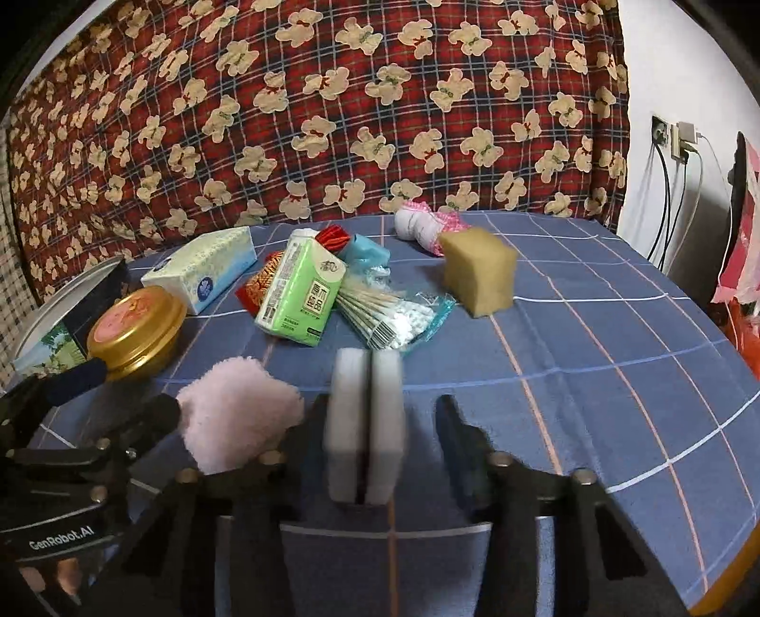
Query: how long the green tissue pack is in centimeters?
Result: Roughly 6.8 cm.
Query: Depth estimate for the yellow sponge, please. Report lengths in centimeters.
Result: Approximately 20.9 cm.
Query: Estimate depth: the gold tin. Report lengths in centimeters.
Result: 16.6 cm from the camera.
